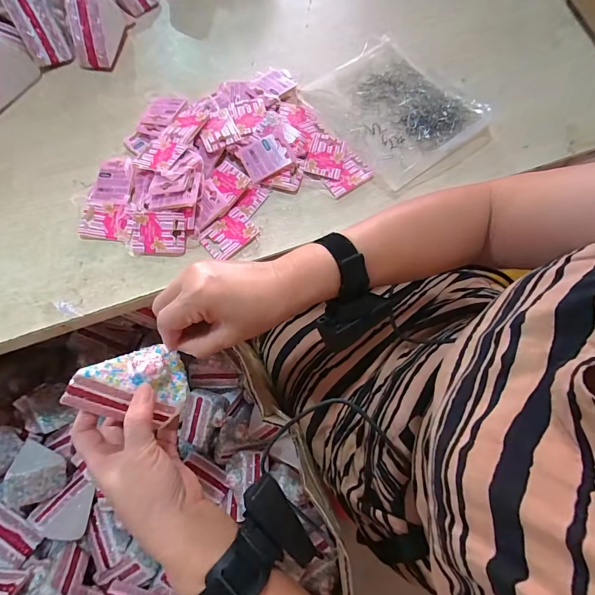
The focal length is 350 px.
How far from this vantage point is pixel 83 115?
0.477 m

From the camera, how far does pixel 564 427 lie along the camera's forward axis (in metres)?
0.182

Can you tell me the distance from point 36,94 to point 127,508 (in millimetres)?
546

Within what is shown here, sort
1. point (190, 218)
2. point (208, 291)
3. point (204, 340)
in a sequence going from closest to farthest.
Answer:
point (208, 291) < point (204, 340) < point (190, 218)

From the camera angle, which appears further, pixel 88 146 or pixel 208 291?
pixel 88 146

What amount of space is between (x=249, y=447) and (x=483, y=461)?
46.1 centimetres

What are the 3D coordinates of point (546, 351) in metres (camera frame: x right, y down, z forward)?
(0.156, 0.034, 0.218)

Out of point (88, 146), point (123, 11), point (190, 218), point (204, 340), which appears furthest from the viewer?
point (123, 11)

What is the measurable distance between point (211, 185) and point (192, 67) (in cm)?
22.9

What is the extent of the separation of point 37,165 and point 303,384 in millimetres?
451

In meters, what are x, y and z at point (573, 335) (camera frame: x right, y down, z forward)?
(0.166, 0.023, 0.209)

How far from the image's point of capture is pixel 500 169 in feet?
1.432

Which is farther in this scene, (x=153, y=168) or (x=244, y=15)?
(x=244, y=15)

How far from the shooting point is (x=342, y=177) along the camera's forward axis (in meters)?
0.430

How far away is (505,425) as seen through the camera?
0.690ft

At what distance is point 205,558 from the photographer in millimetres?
250

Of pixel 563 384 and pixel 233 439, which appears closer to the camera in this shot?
pixel 563 384

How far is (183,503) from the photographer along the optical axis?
267 mm

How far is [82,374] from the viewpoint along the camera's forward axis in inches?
10.59

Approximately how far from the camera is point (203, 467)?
1.923 ft

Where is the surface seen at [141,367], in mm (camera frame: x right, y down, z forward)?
(-129, 58, 289)

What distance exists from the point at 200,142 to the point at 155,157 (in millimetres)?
58

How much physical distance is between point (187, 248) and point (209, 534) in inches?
10.97
